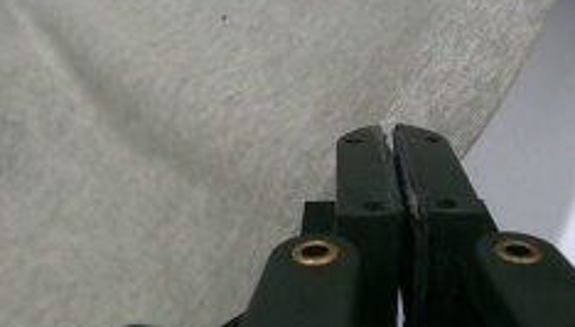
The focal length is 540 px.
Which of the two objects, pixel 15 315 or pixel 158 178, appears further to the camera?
pixel 158 178

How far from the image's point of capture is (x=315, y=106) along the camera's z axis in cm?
19.2

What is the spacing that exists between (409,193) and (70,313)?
103mm

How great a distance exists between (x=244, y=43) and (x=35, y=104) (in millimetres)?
79

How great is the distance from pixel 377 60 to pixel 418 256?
0.427 ft

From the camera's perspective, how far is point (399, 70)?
0.196 m

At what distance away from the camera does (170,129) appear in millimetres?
192

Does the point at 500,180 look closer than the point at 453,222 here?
No

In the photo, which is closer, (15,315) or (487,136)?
(15,315)

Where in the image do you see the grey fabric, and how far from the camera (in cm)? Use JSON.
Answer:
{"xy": [84, 97], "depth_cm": 20.8}

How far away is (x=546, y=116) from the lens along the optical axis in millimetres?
189

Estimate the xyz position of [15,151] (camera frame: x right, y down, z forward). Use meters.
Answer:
(-0.091, -0.004, 0.194)

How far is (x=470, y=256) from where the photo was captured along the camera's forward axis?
7.6 cm

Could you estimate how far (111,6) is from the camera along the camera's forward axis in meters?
0.250

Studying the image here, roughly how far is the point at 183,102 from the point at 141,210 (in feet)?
0.149

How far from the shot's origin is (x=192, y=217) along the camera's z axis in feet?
0.556

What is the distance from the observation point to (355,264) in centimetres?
7.4

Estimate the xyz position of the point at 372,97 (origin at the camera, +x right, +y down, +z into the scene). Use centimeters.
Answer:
(3.0, -2.3, 18.9)
